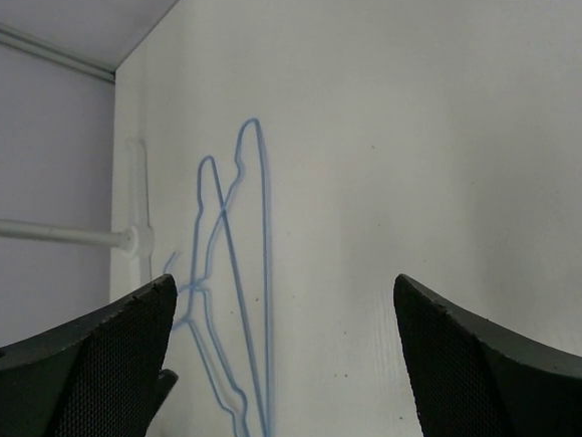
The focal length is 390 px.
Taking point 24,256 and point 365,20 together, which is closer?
point 365,20

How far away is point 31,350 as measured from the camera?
7.8 centimetres

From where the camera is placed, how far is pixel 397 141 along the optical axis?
343 mm

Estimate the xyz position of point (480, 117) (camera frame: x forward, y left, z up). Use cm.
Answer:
(29.6, -14.3, 7.6)

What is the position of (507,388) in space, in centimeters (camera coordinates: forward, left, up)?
(7.2, -4.1, -3.2)

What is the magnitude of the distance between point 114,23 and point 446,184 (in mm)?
735

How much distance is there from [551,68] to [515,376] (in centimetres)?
27.2

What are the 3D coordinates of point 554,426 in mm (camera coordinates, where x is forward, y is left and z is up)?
(59, -41, -32)

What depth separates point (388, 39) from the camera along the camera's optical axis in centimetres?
36.3

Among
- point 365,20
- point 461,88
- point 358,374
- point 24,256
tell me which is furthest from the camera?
point 24,256

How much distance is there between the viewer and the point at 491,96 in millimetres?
292

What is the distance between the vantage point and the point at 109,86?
35.35 inches

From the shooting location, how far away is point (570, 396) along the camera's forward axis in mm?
56

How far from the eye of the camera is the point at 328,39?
418 mm

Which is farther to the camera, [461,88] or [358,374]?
[358,374]

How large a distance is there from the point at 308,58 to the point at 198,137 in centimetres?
21.9

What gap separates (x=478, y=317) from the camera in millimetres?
103

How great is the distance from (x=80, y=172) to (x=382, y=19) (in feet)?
2.26

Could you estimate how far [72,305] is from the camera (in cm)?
74.6

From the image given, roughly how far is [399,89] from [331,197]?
11.5 cm

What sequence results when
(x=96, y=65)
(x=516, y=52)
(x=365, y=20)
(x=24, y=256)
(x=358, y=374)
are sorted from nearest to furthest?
(x=516, y=52)
(x=358, y=374)
(x=365, y=20)
(x=24, y=256)
(x=96, y=65)

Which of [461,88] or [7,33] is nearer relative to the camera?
[461,88]

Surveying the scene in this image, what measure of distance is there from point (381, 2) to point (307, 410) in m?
0.40
